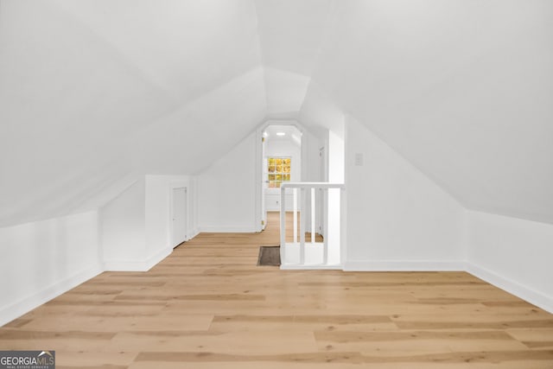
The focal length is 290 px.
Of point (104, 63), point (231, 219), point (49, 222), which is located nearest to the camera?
point (104, 63)

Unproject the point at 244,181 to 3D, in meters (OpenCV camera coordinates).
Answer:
(-0.60, -0.07, 5.47)

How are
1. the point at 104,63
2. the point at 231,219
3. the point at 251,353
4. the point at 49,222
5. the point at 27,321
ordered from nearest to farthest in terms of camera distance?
the point at 104,63, the point at 251,353, the point at 27,321, the point at 49,222, the point at 231,219

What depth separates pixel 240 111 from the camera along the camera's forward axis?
12.3 ft

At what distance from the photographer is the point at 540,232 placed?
228cm

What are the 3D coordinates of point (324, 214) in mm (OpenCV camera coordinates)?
(727, 459, 4379)

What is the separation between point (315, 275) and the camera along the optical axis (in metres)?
3.02

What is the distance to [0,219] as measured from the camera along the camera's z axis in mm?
1827

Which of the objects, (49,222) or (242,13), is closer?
(242,13)

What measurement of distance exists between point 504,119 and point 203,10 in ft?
5.82

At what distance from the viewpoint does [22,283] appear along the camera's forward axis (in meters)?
2.10

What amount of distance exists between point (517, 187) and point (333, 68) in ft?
5.67

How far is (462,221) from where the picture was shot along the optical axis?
3131mm

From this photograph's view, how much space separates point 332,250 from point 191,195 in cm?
253

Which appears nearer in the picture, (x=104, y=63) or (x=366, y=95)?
(x=104, y=63)

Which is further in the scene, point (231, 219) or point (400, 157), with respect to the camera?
point (231, 219)

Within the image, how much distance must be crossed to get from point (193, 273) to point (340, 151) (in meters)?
2.87

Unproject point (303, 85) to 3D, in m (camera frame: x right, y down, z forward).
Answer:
(0.33, -1.21, 3.54)

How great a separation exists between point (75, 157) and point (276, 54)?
6.12 feet

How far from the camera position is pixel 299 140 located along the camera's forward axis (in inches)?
338

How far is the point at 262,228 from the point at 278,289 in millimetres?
3028

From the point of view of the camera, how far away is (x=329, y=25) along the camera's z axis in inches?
84.3

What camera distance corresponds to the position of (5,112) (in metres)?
1.13
